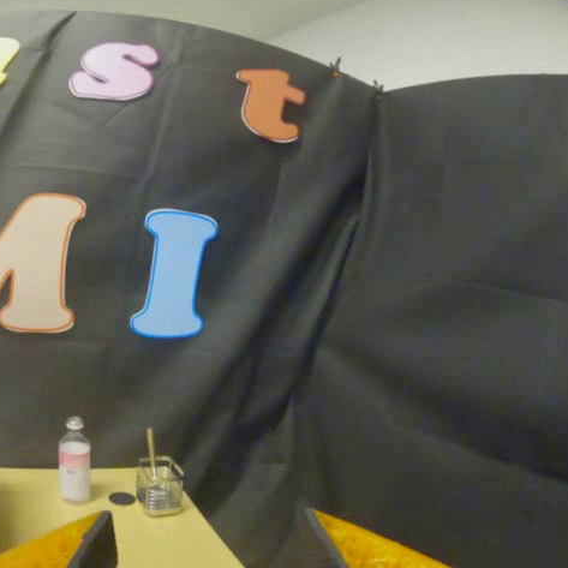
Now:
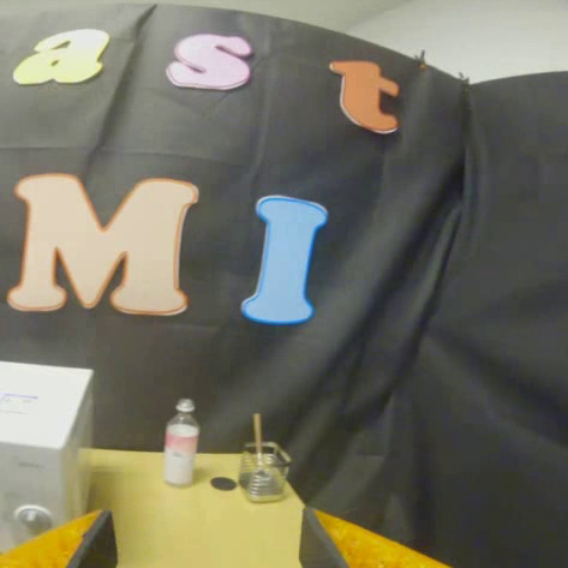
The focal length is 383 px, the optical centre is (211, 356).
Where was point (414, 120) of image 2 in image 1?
[317, 129]
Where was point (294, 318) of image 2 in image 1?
[183, 332]
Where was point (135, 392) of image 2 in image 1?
[27, 409]
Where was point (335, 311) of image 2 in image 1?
[227, 323]
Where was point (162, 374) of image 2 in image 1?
[51, 391]
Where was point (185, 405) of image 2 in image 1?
[74, 422]
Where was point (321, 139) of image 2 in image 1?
[216, 150]
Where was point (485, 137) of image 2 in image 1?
[390, 145]
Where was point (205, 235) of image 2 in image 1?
[94, 251]
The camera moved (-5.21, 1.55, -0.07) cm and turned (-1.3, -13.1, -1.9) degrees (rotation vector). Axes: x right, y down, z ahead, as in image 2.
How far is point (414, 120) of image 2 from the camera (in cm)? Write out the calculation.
Match in image 1: (317, 129)
Lens distortion: too large to triangulate
Estimated depth ≈ 69.4 cm
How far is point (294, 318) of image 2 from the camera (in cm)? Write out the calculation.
Match in image 1: (183, 332)
Lens distortion: too large to triangulate
Estimated depth ≈ 81.3 cm
